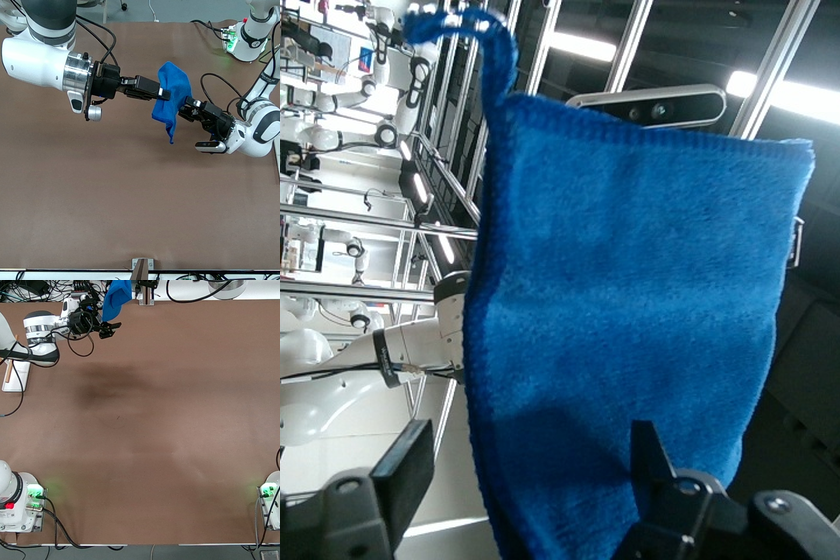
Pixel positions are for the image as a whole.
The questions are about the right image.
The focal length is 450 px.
What is the fingertip distance to the towel seen at (626, 328) (millimeters)?
59 mm

